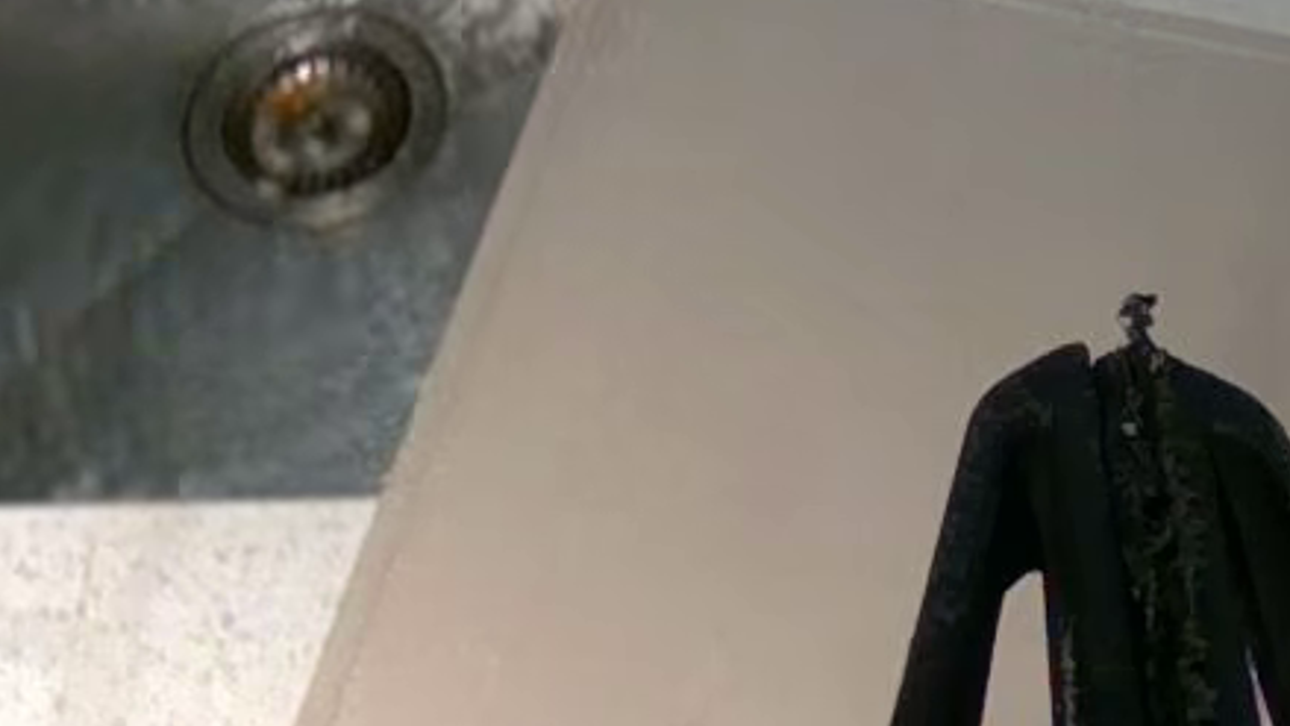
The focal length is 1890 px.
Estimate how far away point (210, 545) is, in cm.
55.1
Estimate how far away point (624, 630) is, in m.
0.535
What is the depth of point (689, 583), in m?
0.540
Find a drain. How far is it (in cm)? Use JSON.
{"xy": [324, 86], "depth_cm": 84.6}
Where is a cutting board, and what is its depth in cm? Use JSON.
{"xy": [874, 160], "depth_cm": 59.2}
